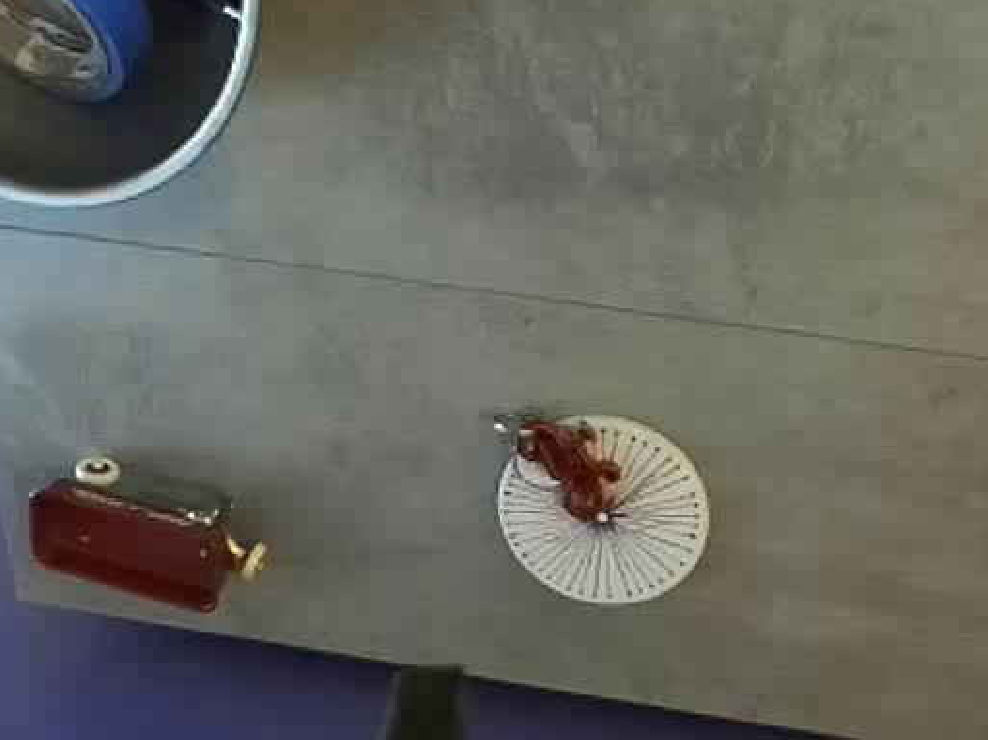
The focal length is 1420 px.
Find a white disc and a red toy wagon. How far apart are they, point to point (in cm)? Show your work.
White disc: at (611, 566), depth ≈ 70.2 cm
Red toy wagon: at (126, 545), depth ≈ 67.0 cm
Difference across the image ≈ 22.9 cm
Depth difference = 70.2 − 67.0 = 3.2 cm
Total distance = √(difference across the image² + depth difference²) = √(22.9² + 3.2²) = 23.1 cm
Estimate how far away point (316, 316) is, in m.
0.664
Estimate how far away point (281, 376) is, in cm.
68.5
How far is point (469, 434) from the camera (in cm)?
68.7
